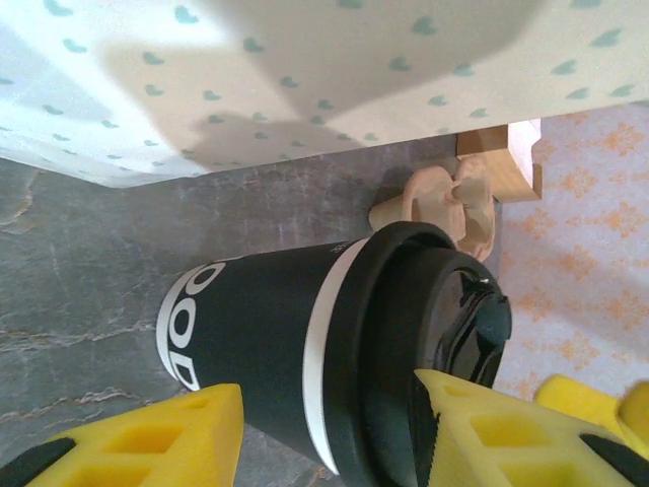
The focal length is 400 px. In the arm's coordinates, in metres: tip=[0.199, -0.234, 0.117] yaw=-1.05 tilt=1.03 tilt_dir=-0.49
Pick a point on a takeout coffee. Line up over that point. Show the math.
Takeout coffee: at (265, 335)
Where the gripper would land: (324, 392)
Error right in the picture: about 0.009 m (measured in the arm's xy plane; from this camera angle, the point appears left of the landing spot)
Error up in the picture: about 0.009 m
Picture right, in the arm's axes = (cos(yaw), sin(yaw)) = (cos(-1.05), sin(-1.05)) = (0.498, -0.867)
Picture up, in the arm's axes = (-sin(yaw), cos(yaw)) = (0.867, 0.498)
Move = error right * picture right + error up * picture up = 0.009 * (0.498, -0.867) + 0.009 * (0.867, 0.498) = (0.012, -0.003) m
Goal = tip + move = (0.199, -0.234) + (0.012, -0.003) = (0.211, -0.237) m
Length of the move = sqrt(0.012^2 + (-0.003)^2) = 0.012 m
Lined up before the move (within 0.02 m)? 0.012 < 0.02, so yes
